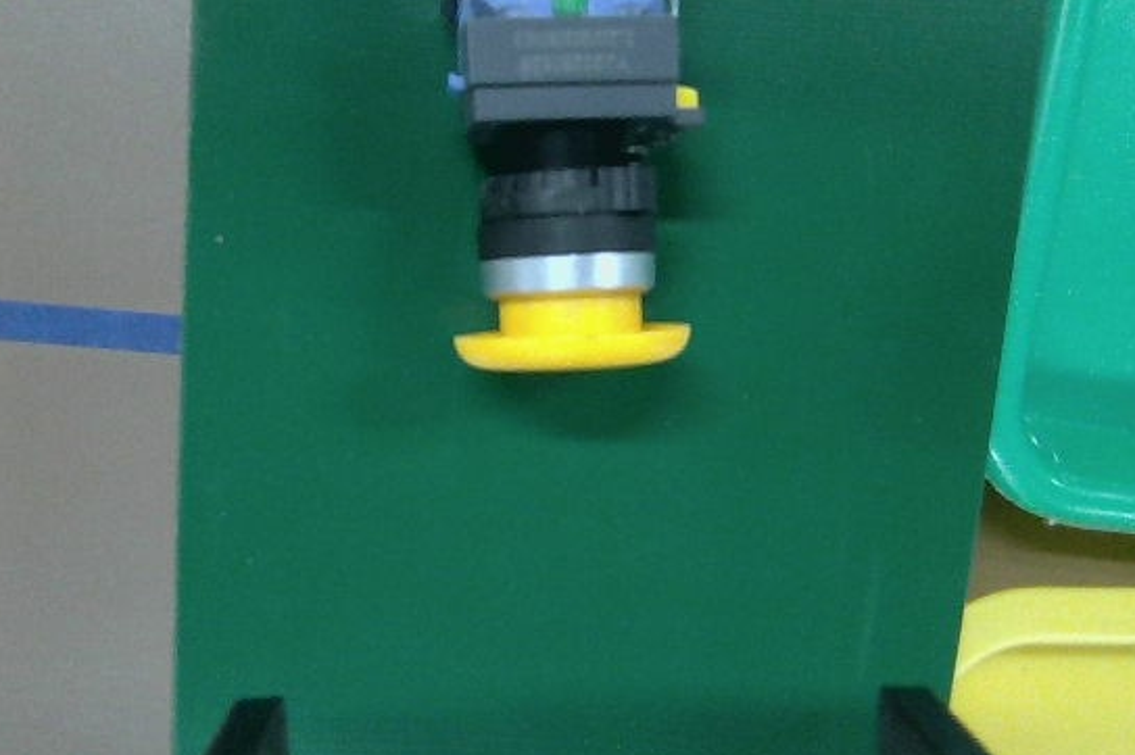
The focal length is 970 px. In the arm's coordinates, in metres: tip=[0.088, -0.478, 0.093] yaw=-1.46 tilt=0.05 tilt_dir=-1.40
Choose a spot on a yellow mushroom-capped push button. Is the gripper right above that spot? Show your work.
Yellow mushroom-capped push button: at (572, 332)
Spot straight below the gripper: (560, 653)
Gap right in the picture: about 0.001 m
Gap up in the picture: about 0.063 m
Picture right, in the arm's axes = (cos(yaw), sin(yaw)) = (cos(-1.46), sin(-1.46)) = (0.111, -0.994)
Picture up, in the arm's axes = (-sin(yaw), cos(yaw)) = (0.994, 0.111)
Move = gap right * picture right + gap up * picture up = 0.001 * (0.111, -0.994) + 0.063 * (0.994, 0.111) = (0.063, 0.006) m
Target = tip + move = (0.088, -0.478) + (0.063, 0.006) = (0.151, -0.472) m
Distance to move = sqrt(0.063^2 + 0.006^2) = 0.063 m
Lined up (within 0.02 m)? 0.063 >= 0.02, so no
